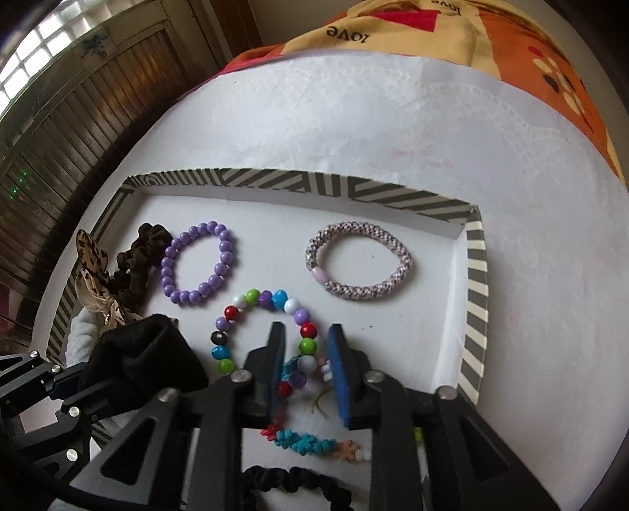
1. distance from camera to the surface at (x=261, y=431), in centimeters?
Approximately 10.4 cm.
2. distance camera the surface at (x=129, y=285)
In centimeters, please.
That's 16.9 cm.
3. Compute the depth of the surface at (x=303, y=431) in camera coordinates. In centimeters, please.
It's roughly 11.0 cm from the lens.
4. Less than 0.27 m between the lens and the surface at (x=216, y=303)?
Yep
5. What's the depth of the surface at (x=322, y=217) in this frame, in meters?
Around 0.166 m.
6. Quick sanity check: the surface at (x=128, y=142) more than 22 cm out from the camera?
Yep
